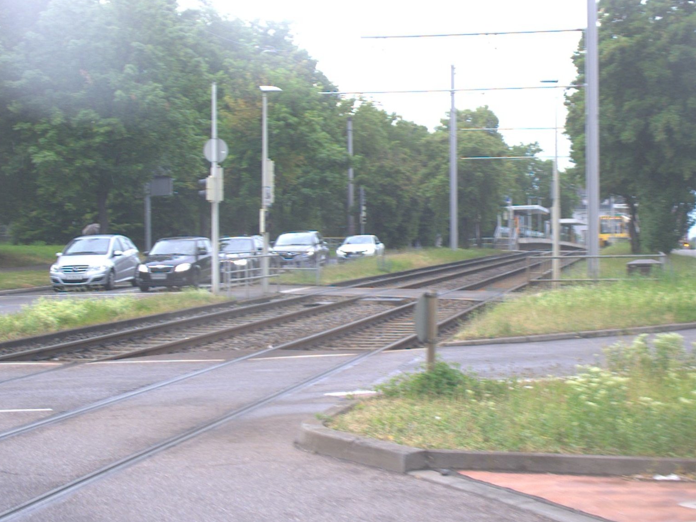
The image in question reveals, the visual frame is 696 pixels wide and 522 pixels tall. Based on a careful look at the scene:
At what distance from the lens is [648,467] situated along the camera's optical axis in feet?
30.7

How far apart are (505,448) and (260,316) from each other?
899 inches

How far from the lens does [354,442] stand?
34.2ft

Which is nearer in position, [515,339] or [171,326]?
[515,339]

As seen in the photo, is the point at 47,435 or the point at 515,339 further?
the point at 515,339

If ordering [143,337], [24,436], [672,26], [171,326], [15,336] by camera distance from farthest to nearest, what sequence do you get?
[672,26] > [171,326] > [143,337] > [15,336] > [24,436]

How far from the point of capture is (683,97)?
5175cm

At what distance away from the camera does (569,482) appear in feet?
30.6

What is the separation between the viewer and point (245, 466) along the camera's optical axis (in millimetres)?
10534

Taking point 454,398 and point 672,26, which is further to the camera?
point 672,26

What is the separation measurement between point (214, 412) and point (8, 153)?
45859 millimetres

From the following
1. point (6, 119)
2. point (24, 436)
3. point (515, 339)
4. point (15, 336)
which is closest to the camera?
point (24, 436)

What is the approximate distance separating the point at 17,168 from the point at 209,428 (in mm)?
43554

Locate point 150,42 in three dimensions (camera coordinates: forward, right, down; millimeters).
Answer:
(56461, -7153, -7830)

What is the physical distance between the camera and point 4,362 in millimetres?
19813

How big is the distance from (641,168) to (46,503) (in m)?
45.3

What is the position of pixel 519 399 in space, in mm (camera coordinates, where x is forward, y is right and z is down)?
(12681, 1387, 1114)

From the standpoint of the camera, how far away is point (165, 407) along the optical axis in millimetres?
14433

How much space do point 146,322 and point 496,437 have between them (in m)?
18.8

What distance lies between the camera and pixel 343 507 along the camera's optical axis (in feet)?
29.2

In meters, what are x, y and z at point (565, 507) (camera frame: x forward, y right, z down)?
(8.52, 1.18, 1.33)

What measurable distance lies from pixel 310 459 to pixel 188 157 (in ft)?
158

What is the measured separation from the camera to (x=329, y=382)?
17072mm
